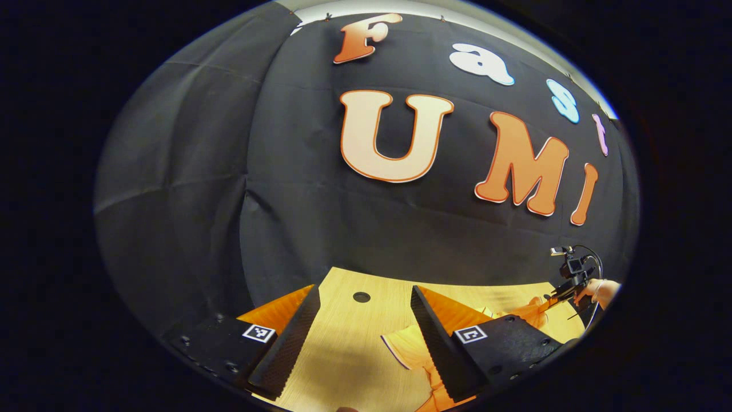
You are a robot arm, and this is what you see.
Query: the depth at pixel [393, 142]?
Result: 47.4 centimeters
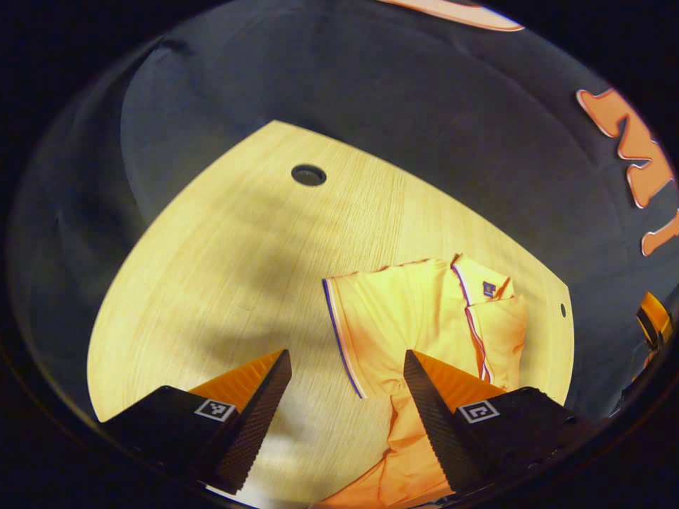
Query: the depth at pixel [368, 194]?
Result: 36.9 centimeters
